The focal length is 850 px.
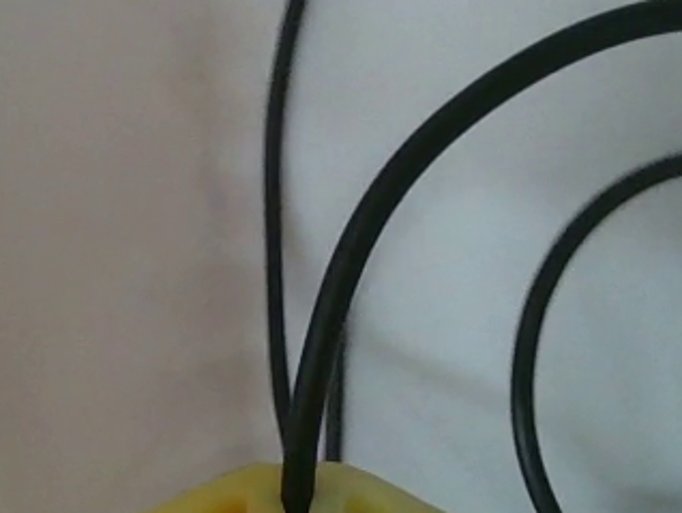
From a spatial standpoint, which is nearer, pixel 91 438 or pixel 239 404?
pixel 91 438

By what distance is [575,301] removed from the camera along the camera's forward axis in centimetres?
12.8

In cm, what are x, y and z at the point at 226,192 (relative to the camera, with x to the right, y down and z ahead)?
(-1.9, -1.1, 14.0)

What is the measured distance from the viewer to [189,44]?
0.439 ft

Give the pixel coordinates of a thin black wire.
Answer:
(635, 24)

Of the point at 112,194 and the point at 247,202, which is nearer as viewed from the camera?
the point at 112,194

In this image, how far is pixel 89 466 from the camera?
116 millimetres

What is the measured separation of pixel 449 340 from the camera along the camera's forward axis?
137mm

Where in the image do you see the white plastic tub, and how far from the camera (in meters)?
(80, 125), 0.116 meters

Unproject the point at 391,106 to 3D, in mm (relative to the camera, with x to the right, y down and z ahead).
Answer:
(8, -24, 134)

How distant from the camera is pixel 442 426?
14.0 centimetres

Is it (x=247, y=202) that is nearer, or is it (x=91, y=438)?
(x=91, y=438)

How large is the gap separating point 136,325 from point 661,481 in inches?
3.17

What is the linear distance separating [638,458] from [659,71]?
56mm

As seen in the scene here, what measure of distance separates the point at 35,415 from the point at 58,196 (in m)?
0.03

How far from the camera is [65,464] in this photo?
11.2 centimetres

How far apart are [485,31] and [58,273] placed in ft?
0.23

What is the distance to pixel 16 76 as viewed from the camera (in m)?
0.11

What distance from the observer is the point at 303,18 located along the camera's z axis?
0.447 feet
